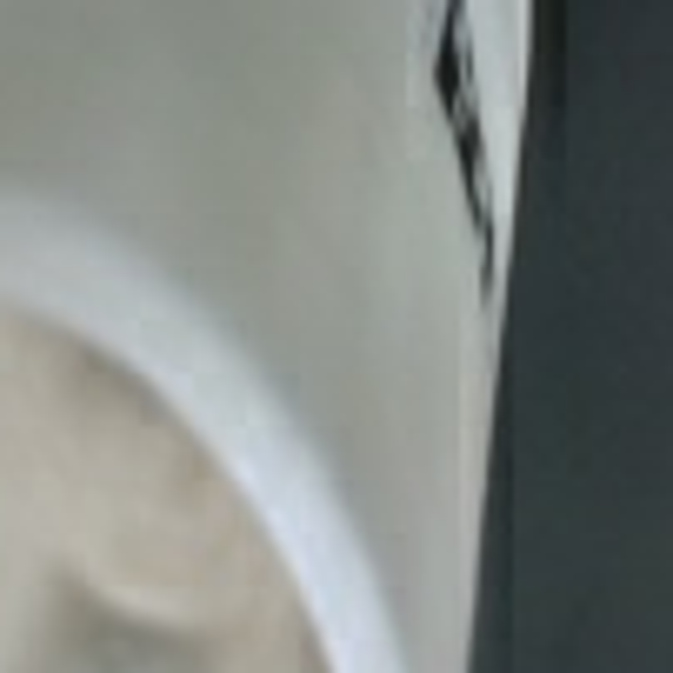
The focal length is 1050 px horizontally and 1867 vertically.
**Question:** Determine the distance from the surface at [649, 216] to the surface at [589, 109]. In mm, please.
**Answer:** 14 mm.

**Question:** What's the distance from my viewpoint to the surface at [136, 449]?
a. 301 mm
b. 140 mm
c. 65 mm
**Answer:** b.

**Question:** Identify whichever of the surface at [236, 583] and the surface at [589, 109] lies farther from the camera.
a. the surface at [589, 109]
b. the surface at [236, 583]
**Answer:** a.

**Question:** Need depth of the surface at [23, 629] from the camera.
a. 84 mm
b. 132 mm
c. 208 mm
**Answer:** b.

**Question:** Depth reading at the surface at [516, 616]?
a. 292 mm
b. 187 mm
**Answer:** b.

